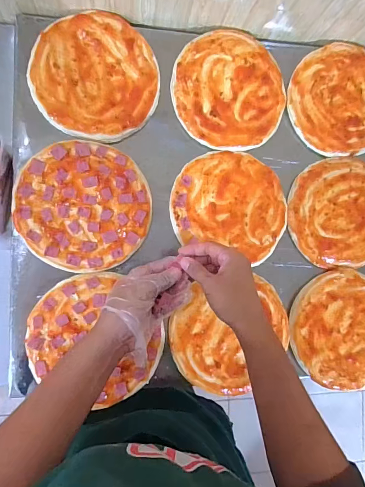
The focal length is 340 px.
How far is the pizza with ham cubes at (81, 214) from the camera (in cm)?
52.2
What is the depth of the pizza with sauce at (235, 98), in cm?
56.8
